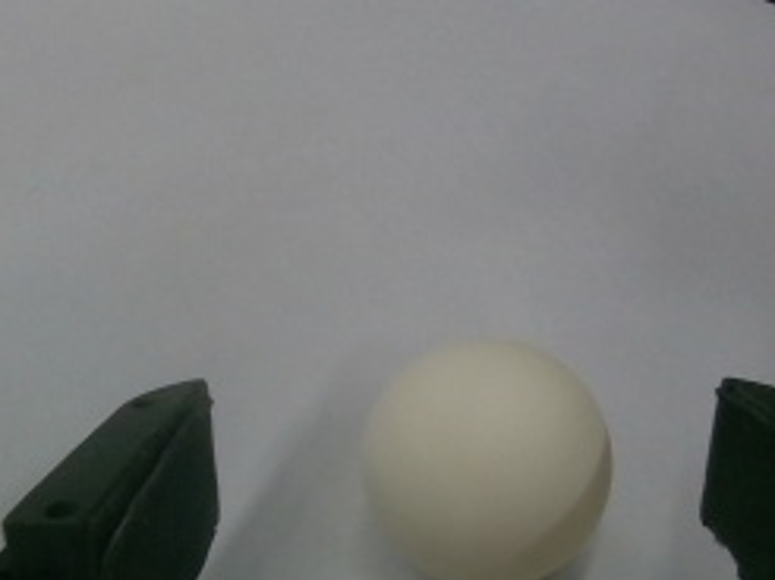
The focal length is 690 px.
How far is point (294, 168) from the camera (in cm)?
18.3
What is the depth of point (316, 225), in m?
0.172
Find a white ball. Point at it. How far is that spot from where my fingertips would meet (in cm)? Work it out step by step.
Where the fingertips would meet: pixel (449, 424), depth ≈ 11.4 cm
White ball: pixel (486, 442), depth ≈ 9.6 cm
Forward = object depth - fingertip depth = 9.6 - 11.4 = -1.8 cm
Right of the fingertips ≈ 0.4 cm
Down from the fingertips ≈ 0.2 cm
Straight-line distance = √(forward² + right² + down²) = √((-1.8)² + 0.4² + 0.2²) = 1.9 cm
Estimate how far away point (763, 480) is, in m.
0.084
